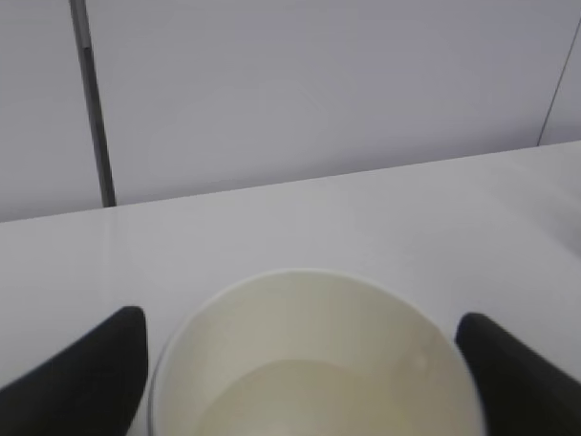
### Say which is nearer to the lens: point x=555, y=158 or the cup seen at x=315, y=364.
cup seen at x=315, y=364

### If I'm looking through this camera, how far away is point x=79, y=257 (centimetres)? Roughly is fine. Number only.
27

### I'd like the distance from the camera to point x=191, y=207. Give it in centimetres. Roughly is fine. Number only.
32

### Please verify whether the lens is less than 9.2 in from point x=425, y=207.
no

